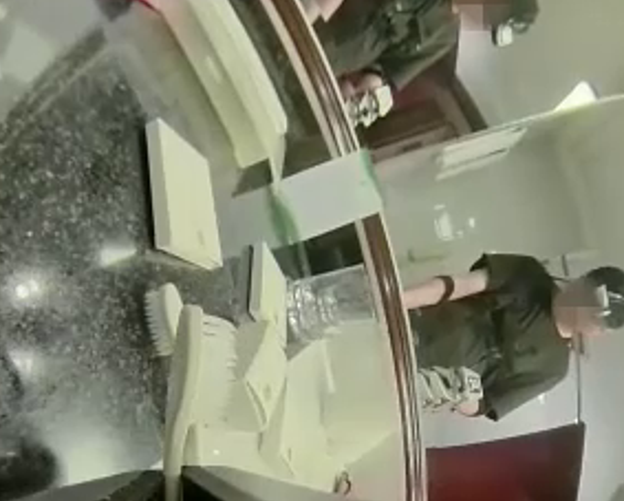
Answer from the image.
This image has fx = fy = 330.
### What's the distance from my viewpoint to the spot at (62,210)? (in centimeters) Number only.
10.3

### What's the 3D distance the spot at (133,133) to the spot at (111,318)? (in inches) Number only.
4.5

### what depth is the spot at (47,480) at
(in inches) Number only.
2.5

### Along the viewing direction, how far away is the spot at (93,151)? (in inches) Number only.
5.2

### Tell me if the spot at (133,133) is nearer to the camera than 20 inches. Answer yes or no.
Yes.

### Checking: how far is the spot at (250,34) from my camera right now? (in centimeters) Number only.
44.0

